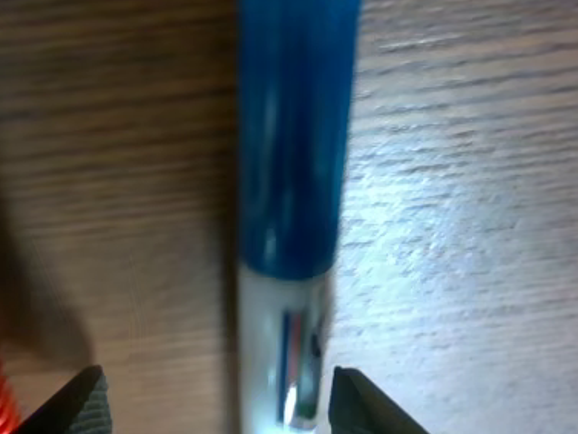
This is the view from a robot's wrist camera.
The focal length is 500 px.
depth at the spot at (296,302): 0.074m.
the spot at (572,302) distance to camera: 0.108m.
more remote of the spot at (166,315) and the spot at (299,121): The spot at (166,315).
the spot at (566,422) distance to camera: 0.134m.
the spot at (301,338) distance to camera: 0.079m.
